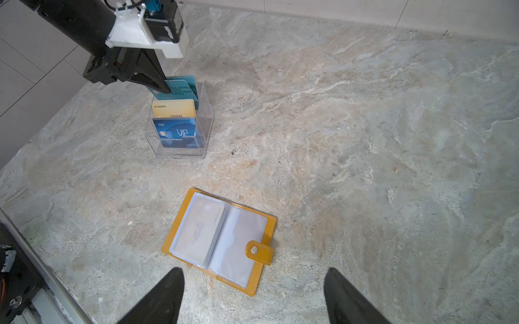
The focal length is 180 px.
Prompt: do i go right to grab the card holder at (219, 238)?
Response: No

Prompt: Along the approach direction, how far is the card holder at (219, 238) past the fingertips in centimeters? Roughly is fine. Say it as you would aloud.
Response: Fifteen centimetres

